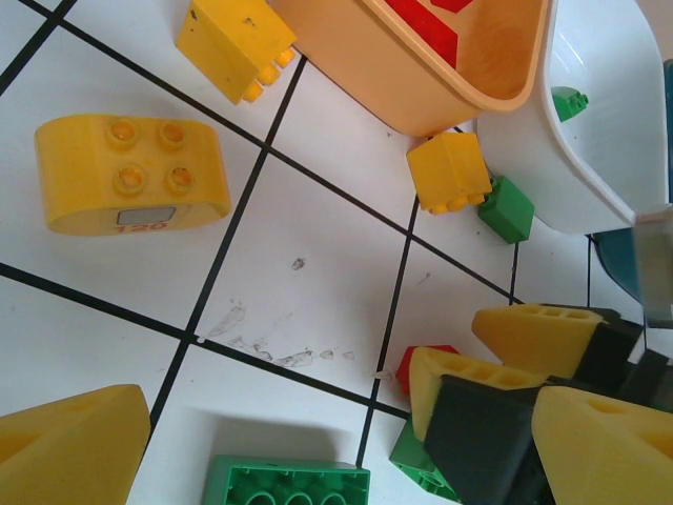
Quick one: depth of pixel (83, 189)? Use centimeters. Tell me briefly.
Approximately 12.9 centimeters.
ok so pixel (389, 48) and pixel (553, 249), which one is further away from the camera in this shot
Tell me briefly.
Farther: pixel (553, 249)
Distance of pixel (67, 48) from camera < 8 centimeters? Yes or no?
No
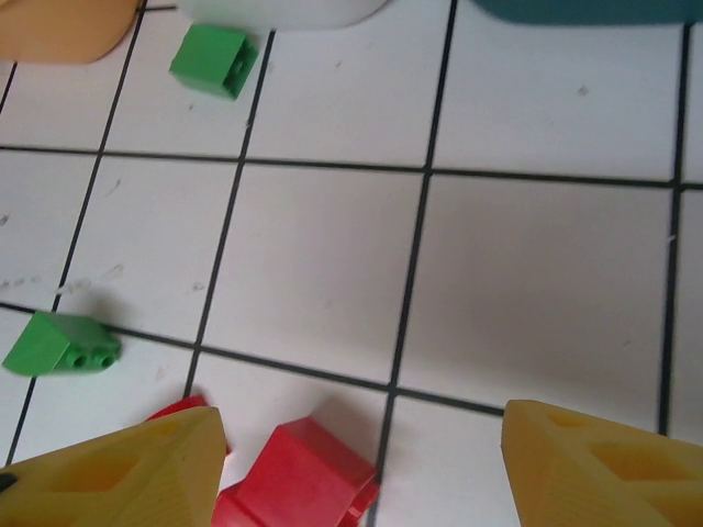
Quick one: depth of pixel (258, 354)? Use centimeters. Tell me briefly.
Approximately 20.6 centimeters.
Distance of pixel (441, 167) from camera < 10 centimeters? Yes or no?
No
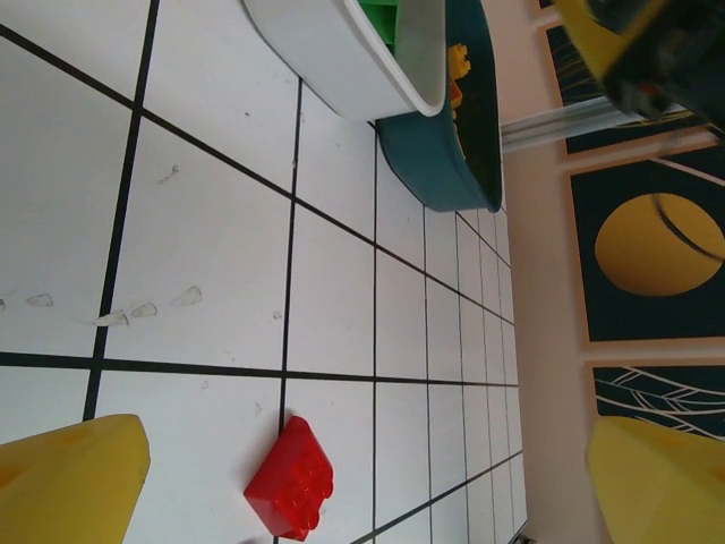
Quick one: depth of pixel (341, 183)? Use centimeters. Tell me briefly.
Approximately 31.0 centimeters.
Distance of pixel (286, 322) from camera < 34 centimeters? Yes or no?
Yes
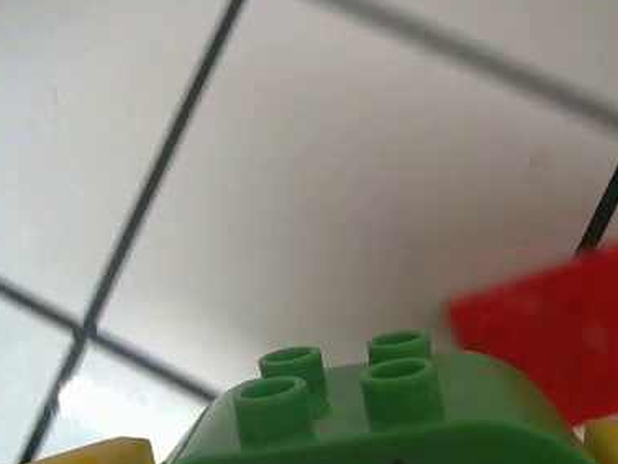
Quick one: depth of pixel (581, 258)? Use centimeters. Tell me briefly.
Approximately 13.1 centimeters.
Distance of pixel (313, 181) from camera < 33 centimeters? Yes or no?
Yes
